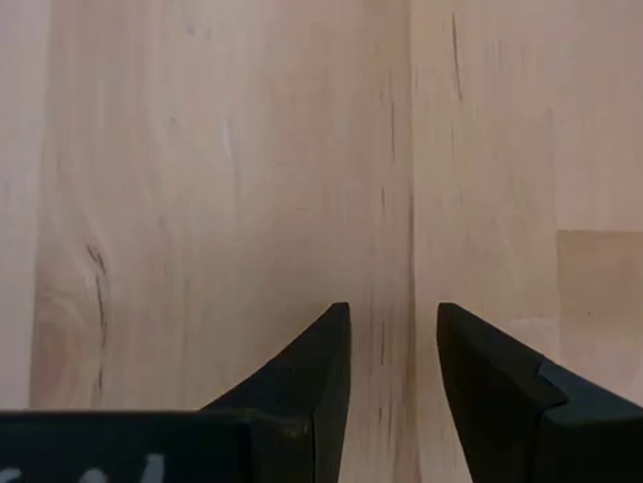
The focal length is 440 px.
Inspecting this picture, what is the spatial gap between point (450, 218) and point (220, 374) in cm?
7.6

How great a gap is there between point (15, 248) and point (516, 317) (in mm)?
133

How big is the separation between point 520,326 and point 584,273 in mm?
28

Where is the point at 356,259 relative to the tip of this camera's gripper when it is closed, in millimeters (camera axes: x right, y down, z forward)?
(-10, -14, 13)

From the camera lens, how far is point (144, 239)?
113mm

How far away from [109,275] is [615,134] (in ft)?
0.52

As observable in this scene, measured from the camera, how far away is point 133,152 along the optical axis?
4.49 inches

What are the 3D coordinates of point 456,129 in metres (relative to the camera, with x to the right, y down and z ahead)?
(0.040, -0.033, 0.128)

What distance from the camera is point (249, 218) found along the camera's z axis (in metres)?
0.12

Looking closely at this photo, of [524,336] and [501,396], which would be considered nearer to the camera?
[501,396]

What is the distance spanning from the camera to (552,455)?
2.15 inches

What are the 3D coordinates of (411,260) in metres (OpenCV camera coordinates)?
(0.026, 0.006, 0.123)

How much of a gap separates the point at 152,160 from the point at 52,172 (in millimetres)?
23

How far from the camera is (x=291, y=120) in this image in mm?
121

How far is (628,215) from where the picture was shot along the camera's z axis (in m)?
0.14

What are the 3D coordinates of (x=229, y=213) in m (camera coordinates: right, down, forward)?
(-0.024, -0.007, 0.116)

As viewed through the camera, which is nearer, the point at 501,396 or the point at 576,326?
the point at 501,396

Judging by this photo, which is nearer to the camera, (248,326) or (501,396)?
(501,396)

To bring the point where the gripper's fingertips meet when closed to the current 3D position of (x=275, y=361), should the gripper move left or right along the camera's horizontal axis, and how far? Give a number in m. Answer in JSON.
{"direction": "left", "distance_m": 0.027}

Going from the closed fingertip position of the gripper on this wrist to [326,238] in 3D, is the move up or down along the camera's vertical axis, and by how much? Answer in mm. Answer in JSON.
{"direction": "up", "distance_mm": 20}

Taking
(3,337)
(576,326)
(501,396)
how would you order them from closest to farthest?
(501,396), (3,337), (576,326)

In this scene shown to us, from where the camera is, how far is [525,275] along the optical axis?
0.13m

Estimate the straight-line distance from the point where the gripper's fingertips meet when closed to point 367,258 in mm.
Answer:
21

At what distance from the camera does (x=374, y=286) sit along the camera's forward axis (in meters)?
0.12

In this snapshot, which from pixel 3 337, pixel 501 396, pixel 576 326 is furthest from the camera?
pixel 576 326

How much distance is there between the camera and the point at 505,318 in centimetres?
12.6

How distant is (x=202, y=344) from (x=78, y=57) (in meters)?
0.08
